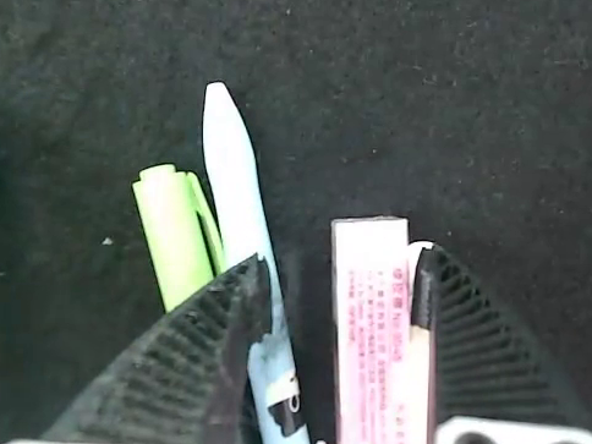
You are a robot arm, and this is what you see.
The spot at column 299, row 192 — depth?
5.3 in.
Which one is deeper in the image, the spot at column 99, row 437 or the spot at column 12, row 266?
The spot at column 12, row 266.
distance camera the spot at column 344, row 98
5.2 in.
Which one is more distant from the lens: the spot at column 133, row 439 or the spot at column 374, row 228?
The spot at column 374, row 228.
